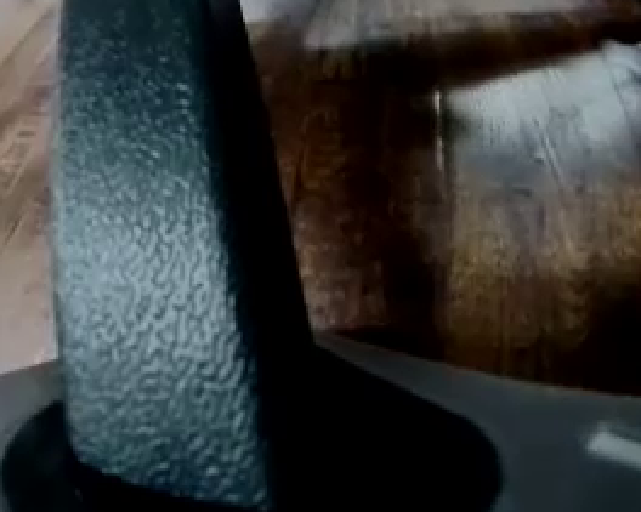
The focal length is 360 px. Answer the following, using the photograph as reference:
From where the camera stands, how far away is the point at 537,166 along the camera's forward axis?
0.524 feet

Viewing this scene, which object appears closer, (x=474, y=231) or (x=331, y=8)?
(x=474, y=231)

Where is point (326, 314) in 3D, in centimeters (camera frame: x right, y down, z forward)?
(0.3, 2.3, 14.9)

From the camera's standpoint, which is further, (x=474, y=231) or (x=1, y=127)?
(x=1, y=127)

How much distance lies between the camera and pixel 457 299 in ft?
0.481

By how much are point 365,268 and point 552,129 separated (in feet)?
0.380

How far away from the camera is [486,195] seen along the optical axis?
0.522ft

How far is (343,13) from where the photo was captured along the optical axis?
0.673 feet

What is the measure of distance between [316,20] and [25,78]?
0.262 m

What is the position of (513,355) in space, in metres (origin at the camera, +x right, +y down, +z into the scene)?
(0.072, 0.039, 0.138)

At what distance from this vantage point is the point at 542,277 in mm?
147

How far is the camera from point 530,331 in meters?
0.140

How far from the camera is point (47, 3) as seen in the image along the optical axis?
28.0cm

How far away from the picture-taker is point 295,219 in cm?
16.3

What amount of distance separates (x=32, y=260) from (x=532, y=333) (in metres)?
0.241

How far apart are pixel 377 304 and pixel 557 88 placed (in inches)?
5.85

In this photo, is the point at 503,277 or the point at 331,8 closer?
the point at 503,277

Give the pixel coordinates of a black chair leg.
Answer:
[154, 154]
